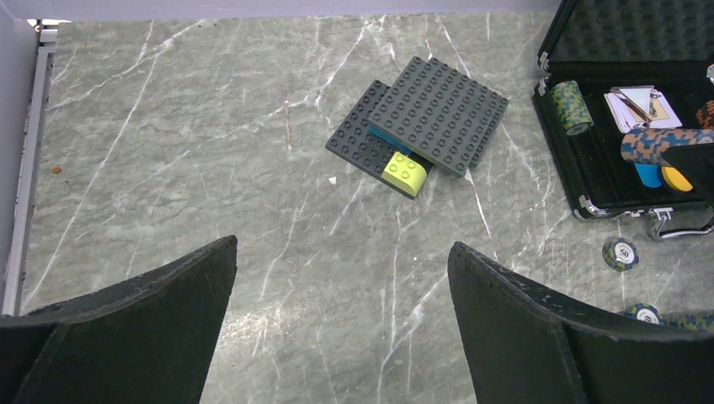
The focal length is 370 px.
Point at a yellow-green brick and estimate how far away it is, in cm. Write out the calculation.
Pixel: (405, 172)
Edges: (388, 163), (422, 184)
Size in pixels = sqrt((422 - 388)^2 + (184 - 163)^2) = 40 px
True size ≈ 4.8 cm
Depth = focal length * true size / size in pixels = 370 * 4.8 / 40 = 44.4 cm
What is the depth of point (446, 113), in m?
0.45
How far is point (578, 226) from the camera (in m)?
0.47
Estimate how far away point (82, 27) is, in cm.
47.8
